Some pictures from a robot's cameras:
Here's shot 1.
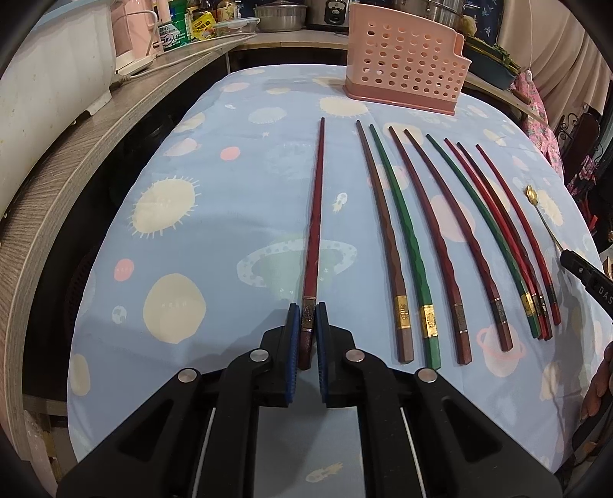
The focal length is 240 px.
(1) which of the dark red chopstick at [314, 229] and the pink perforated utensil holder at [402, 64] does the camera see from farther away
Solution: the pink perforated utensil holder
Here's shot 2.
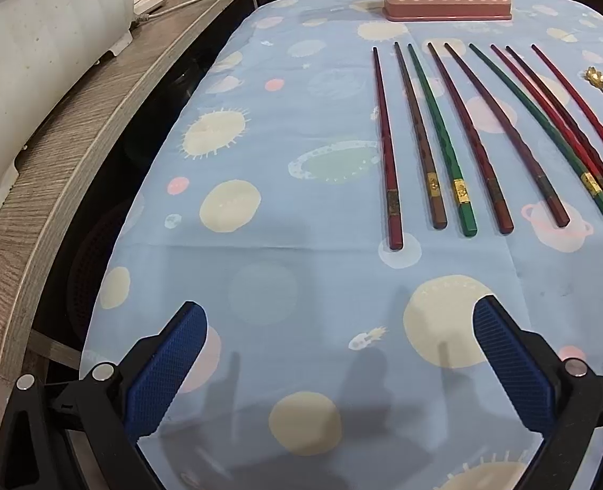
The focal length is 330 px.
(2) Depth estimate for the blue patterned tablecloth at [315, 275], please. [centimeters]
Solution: 18.7 cm
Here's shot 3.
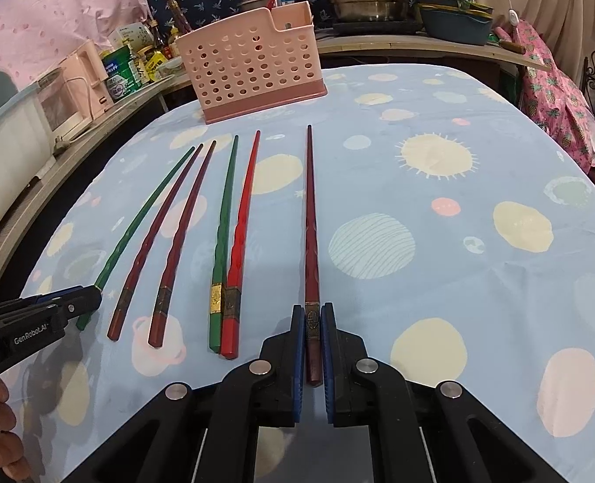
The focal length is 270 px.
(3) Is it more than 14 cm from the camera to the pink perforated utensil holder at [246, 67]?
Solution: yes
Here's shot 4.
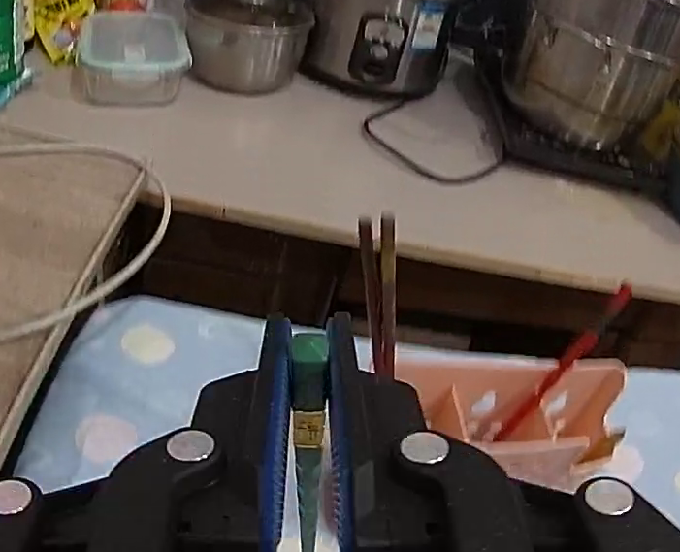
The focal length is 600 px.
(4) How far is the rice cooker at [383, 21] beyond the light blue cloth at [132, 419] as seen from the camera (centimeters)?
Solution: 32.7 cm
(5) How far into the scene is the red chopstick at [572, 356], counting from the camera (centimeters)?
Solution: 38.1 cm
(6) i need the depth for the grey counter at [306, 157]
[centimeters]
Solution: 72.3 cm
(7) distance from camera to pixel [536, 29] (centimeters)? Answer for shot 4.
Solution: 75.5 cm
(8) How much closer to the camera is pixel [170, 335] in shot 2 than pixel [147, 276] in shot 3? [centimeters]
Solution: 8.3 cm
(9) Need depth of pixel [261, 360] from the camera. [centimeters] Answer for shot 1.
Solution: 7.0 cm
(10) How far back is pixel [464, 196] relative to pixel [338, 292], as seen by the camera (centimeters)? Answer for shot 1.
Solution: 4.5 cm
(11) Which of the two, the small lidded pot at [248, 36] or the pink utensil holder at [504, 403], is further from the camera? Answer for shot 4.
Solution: the small lidded pot
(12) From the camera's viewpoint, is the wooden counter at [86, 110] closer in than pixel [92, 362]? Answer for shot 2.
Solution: no
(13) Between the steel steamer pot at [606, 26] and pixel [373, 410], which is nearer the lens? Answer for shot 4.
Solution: pixel [373, 410]
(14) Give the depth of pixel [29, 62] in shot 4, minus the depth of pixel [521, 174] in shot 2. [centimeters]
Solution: 56.7 cm
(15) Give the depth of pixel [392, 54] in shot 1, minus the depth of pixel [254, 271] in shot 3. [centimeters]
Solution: 5.6 cm
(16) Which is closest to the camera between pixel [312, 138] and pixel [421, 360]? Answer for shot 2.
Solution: pixel [421, 360]
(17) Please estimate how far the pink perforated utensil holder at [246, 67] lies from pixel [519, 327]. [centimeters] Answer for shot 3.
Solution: 38.9 cm
